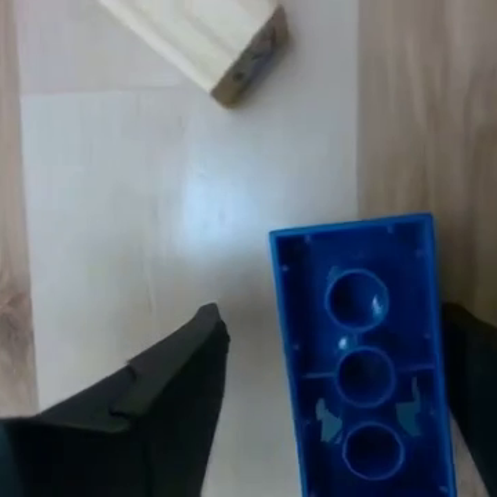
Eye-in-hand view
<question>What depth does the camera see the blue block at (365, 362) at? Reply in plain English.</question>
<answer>About 8.5 cm from the camera.</answer>
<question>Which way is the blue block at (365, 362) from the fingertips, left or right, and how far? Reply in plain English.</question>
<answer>Estimate: 0.5 cm right.</answer>
